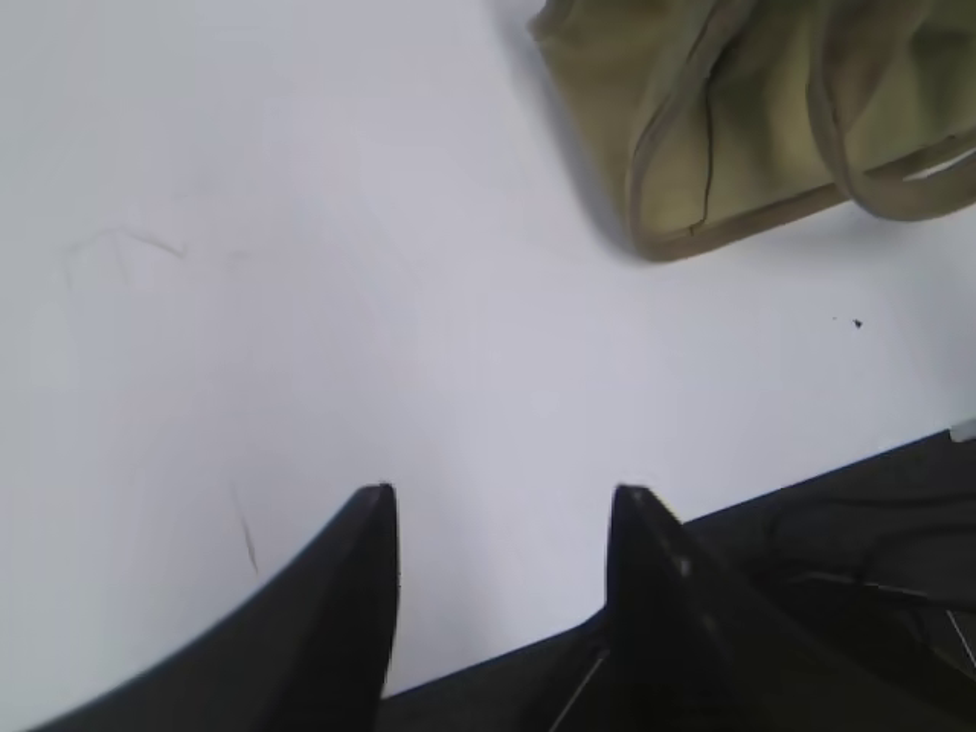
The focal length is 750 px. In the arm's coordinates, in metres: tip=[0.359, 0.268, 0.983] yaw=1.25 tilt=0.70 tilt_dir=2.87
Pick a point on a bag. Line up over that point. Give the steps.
Bag: at (734, 118)
Spot straight below the gripper: (514, 587)
Gap right in the image: about 0.094 m
Gap up in the image: about 0.190 m
Image right, in the arm's axes = (cos(yaw), sin(yaw)) = (cos(1.25), sin(1.25)) = (0.315, 0.949)
Image up, in the arm's axes = (-sin(yaw), cos(yaw)) = (-0.949, 0.315)
Move = gap right * image right + gap up * image up = 0.094 * (0.315, 0.949) + 0.190 * (-0.949, 0.315) = (-0.151, 0.149) m
Target = tip + move = (0.359, 0.268) + (-0.151, 0.149) = (0.208, 0.417) m
Distance to move = sqrt((-0.151)^2 + 0.149^2) = 0.212 m
Lined up already (within 0.02 m)? 0.212 >= 0.02, so no
